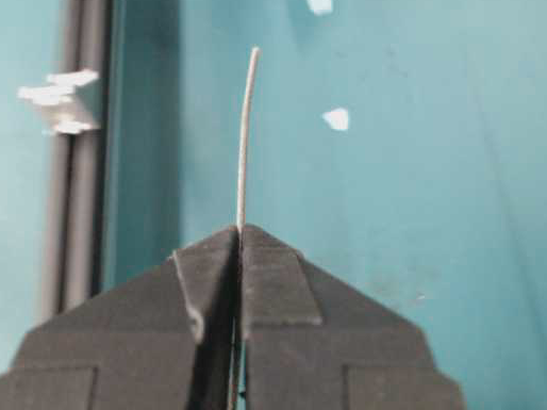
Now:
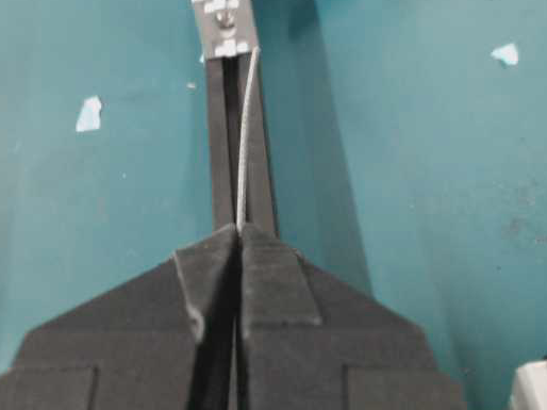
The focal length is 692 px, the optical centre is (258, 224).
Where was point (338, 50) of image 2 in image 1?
[195, 102]
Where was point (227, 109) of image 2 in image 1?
[68, 179]
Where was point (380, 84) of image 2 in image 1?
[224, 142]
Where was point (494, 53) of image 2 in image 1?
[324, 116]
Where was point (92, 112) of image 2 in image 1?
out of view
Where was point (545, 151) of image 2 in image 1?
[348, 223]
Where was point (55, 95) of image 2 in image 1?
out of view
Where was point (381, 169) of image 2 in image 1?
[209, 229]
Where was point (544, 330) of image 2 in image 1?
hidden
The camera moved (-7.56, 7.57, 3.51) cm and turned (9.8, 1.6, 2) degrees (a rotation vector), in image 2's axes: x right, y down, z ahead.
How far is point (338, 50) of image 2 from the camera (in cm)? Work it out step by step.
Same point in image 1: (195, 102)
Lens distortion: small
Corrected for the turn = (195, 102) rotated by (-9.8, -1.6, -2) degrees = (174, 224)
Shift in y = 224 − 50 = 174 px
Pixels from centre = 224 − 224 = 0 px
Depth = (focal length × move down − pixels from centre × move ahead) ÷ shift = (692 × 7.57 − 0 × 3.51) ÷ 174 = (5238.44 − 0) ÷ 174 = 5238.44 ÷ 174 = 30.1 cm
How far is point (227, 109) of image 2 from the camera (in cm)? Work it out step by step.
Same point in image 1: (68, 179)
Lens distortion: small
Corrected for the turn = (68, 179) rotated by (-9.8, -1.6, -2) degrees = (47, 305)
Shift in y = 305 − 109 = 196 px
Pixels from centre = 305 − 224 = 81 px
Depth = (focal length × move down − pixels from centre × move ahead) ÷ shift = (692 × 7.57 − 81 × 3.51) ÷ 196 = (5238.44 − 284.31) ÷ 196 = 4954.13 ÷ 196 = 25.3 cm
